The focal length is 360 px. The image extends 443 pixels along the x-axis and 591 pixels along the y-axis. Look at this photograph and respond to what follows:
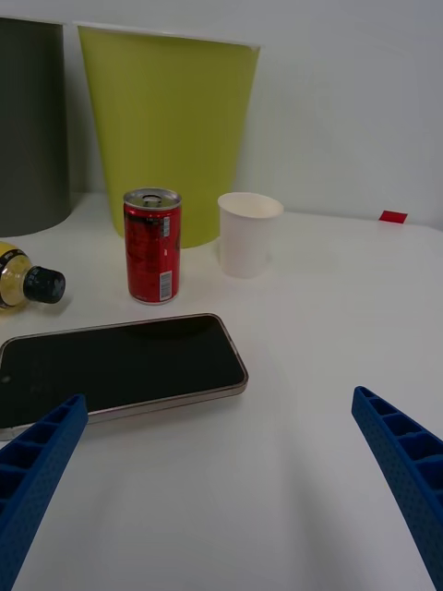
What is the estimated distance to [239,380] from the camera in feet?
0.833

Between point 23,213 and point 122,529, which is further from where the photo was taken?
point 23,213

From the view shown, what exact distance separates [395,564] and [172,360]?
0.583 feet

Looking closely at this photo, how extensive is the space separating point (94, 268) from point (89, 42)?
22.5 cm

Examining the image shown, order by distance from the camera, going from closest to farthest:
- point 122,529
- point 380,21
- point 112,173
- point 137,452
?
point 122,529 < point 137,452 < point 112,173 < point 380,21

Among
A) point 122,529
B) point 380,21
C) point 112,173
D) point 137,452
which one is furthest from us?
point 380,21

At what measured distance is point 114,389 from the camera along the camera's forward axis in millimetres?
235

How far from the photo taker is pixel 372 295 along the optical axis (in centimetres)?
42.3

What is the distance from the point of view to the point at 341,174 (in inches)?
22.83

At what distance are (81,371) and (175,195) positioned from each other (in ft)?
0.591

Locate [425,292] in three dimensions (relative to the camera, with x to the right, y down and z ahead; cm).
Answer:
(25.2, -0.5, 44.1)

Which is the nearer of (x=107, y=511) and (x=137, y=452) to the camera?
(x=107, y=511)

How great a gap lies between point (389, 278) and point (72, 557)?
43.1 cm

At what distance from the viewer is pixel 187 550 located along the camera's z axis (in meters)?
0.195

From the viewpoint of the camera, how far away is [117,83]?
0.352 metres

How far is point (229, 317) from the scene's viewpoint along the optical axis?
0.365 metres

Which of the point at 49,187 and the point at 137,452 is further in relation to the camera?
the point at 49,187

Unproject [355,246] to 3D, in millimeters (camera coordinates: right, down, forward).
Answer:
(199, -74, 530)

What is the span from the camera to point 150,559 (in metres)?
0.190

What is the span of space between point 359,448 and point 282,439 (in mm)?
55

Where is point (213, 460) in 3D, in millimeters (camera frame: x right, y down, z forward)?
(-4, 109, 239)

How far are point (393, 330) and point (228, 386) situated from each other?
21.6 centimetres

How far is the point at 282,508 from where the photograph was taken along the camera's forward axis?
0.218 metres
